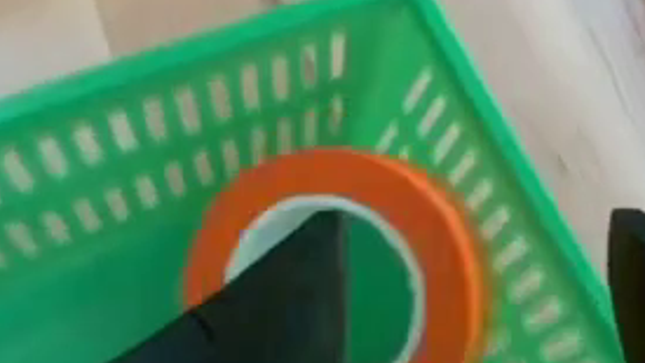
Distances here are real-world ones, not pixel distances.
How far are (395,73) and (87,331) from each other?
0.09 m

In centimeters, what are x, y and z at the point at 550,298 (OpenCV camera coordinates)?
(4.6, 2.4, 15.3)

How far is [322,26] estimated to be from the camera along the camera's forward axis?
16.3 centimetres

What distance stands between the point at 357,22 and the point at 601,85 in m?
0.09

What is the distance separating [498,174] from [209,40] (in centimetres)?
6.4

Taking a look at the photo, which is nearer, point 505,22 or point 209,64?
point 209,64

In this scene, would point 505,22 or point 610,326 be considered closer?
point 610,326

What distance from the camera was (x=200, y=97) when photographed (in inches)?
6.52

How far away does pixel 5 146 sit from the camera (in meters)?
0.15

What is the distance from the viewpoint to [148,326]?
0.19 metres

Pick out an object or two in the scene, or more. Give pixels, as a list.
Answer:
- green plastic mesh basket (474, 127)

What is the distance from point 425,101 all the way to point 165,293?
77 millimetres

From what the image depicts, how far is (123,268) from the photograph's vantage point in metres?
0.19

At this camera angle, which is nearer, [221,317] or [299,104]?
[221,317]

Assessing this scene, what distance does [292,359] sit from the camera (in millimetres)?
77

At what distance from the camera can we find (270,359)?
0.07 metres

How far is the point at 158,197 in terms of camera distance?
0.616 feet

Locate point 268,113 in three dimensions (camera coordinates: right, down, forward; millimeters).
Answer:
(-12, -16, 181)
